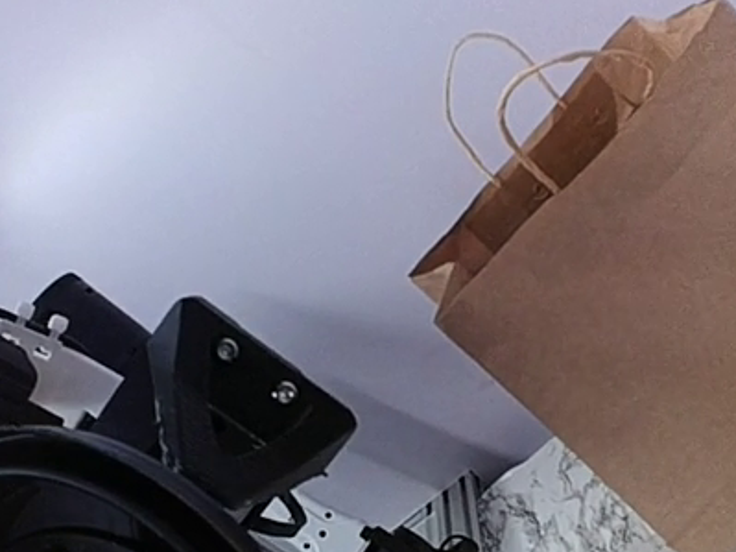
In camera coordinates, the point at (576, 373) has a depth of 13.7 inches.
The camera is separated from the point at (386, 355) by 28.7 inches.
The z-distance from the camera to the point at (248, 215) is 26.7 inches.
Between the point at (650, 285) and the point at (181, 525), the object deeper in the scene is the point at (650, 285).
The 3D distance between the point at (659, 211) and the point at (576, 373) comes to 4.0 inches.
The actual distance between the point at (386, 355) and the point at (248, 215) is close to 8.8 inches.
